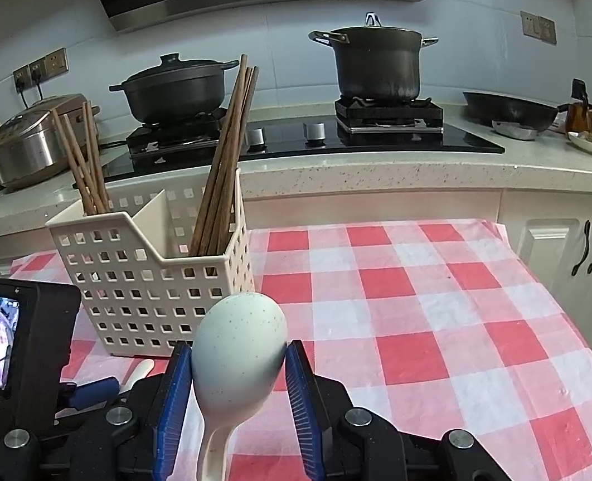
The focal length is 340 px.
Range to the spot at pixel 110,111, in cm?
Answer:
96.1 cm.
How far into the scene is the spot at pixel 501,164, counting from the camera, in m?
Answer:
Its depth is about 0.464 m.
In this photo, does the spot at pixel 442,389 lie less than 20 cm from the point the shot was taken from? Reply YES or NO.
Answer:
NO
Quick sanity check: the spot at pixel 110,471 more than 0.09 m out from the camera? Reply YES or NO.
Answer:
NO
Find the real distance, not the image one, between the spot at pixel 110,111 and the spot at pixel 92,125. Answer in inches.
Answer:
They're about 33.2 in apart.
